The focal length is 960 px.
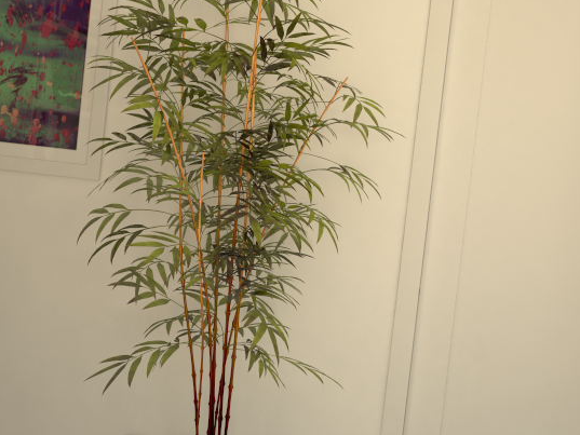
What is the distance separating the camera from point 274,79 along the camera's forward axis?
3.00 m

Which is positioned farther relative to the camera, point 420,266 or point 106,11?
point 106,11

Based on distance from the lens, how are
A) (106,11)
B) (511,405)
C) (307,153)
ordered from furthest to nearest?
(106,11) > (511,405) > (307,153)

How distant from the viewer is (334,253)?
2.97 metres

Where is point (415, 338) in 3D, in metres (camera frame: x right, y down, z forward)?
(0.39, 0.38, 2.95)

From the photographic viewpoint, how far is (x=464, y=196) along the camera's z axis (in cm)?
291

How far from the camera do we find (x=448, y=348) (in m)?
2.93

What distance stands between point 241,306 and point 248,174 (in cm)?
45

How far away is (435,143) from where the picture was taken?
9.49 ft

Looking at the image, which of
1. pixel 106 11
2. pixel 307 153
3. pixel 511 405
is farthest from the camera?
pixel 106 11

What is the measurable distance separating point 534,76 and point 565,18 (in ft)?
0.64

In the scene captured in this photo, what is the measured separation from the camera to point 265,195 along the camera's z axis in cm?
256

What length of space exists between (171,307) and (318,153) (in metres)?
0.68

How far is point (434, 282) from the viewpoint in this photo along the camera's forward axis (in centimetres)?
293

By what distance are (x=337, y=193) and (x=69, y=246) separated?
0.89 meters

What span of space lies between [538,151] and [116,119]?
1.33m

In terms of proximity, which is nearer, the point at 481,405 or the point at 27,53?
the point at 481,405

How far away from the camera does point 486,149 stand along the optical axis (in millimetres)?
2908

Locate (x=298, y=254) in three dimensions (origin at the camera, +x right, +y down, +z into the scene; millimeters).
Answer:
(25, 103, 2672)

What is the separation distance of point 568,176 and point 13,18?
182cm

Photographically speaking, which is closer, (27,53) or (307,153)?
(307,153)

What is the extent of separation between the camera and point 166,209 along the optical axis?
308 cm

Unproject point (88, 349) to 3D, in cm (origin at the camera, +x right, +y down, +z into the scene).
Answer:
(-65, 43, 313)
